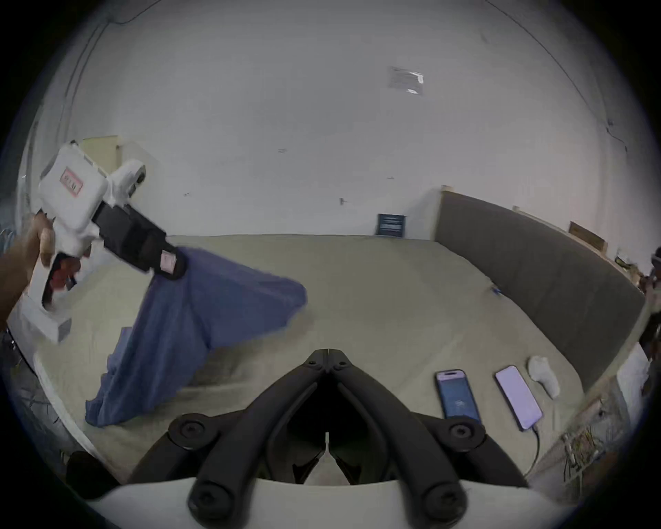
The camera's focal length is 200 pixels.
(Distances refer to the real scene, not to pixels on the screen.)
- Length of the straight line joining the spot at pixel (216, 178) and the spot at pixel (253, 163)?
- That's roughly 25.8 centimetres.
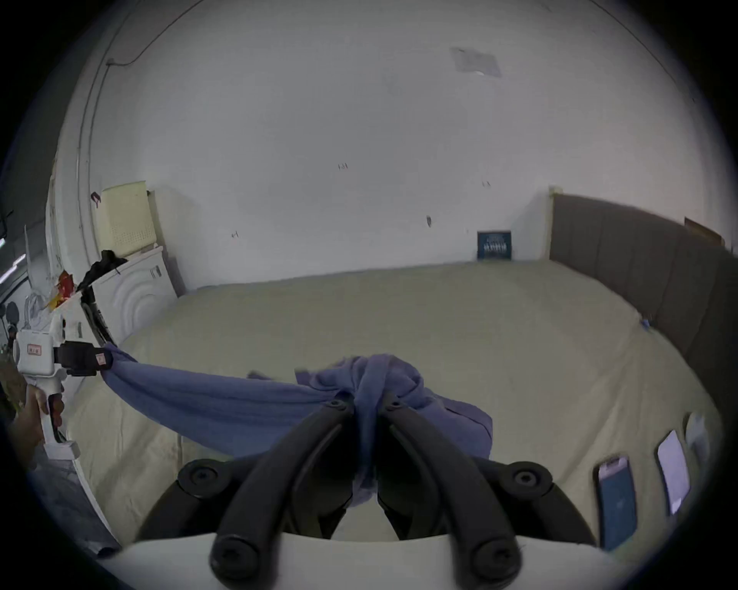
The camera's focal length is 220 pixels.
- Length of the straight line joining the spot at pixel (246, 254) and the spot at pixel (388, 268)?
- That's roughly 76.1 centimetres.
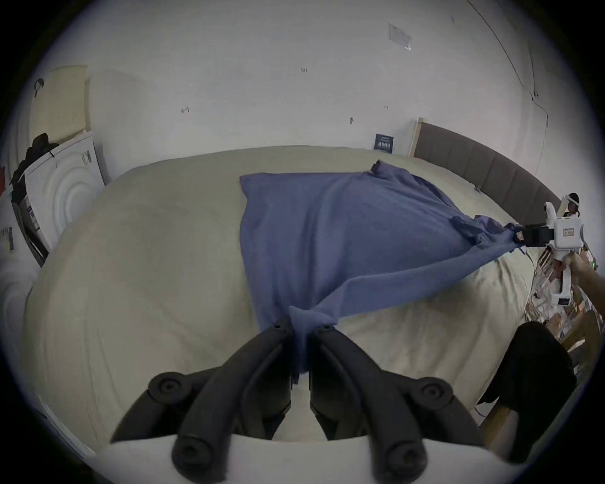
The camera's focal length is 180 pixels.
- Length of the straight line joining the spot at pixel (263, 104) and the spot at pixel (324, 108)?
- That's roughly 36.0 centimetres.
